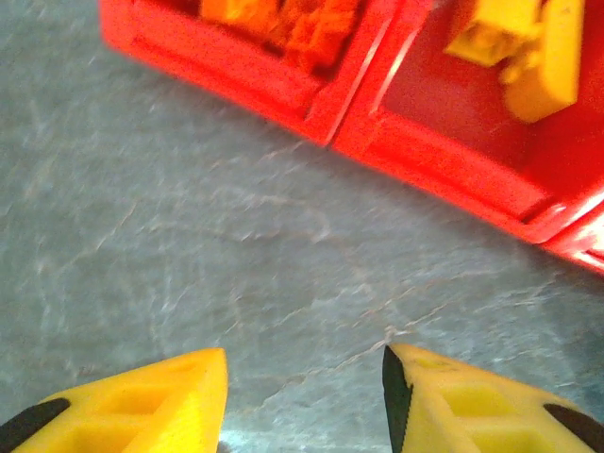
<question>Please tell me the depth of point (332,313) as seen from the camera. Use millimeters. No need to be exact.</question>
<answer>About 208mm.</answer>
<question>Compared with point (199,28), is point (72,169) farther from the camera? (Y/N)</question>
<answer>Y.</answer>
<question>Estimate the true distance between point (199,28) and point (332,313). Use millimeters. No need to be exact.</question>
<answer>About 157mm.</answer>
